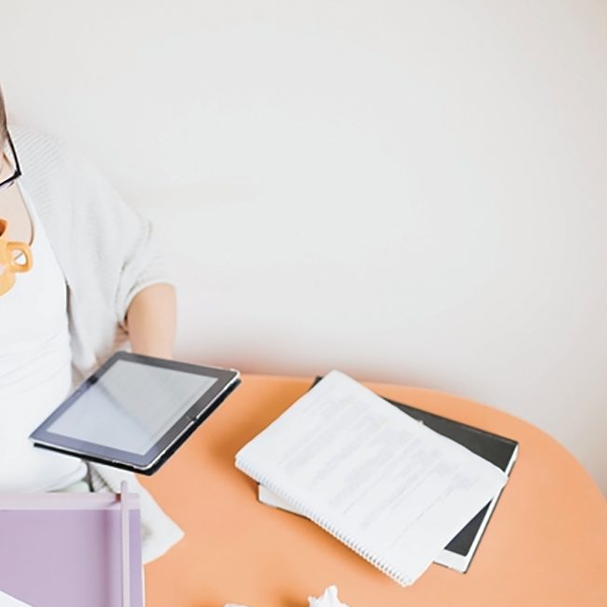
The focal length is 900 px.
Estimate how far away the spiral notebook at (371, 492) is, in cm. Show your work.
Endpoints: (280, 413), (458, 533)
Real size ~ 29.8 cm
Size in pixels = sqrt((458 - 280)**2 + (533 - 413)**2) = 215 px
Depth = focal length * real size / size in pixels = 900 * 29.8 / 215 = 124.7 cm
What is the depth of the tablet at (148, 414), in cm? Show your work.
Endpoints: (30, 438), (239, 374)
Real size ~ 30.2 cm
Size in pixels = sqrt((239 - 30)**2 + (438 - 374)**2) = 219 px
Depth = focal length * real size / size in pixels = 900 * 30.2 / 219 = 124.1 cm
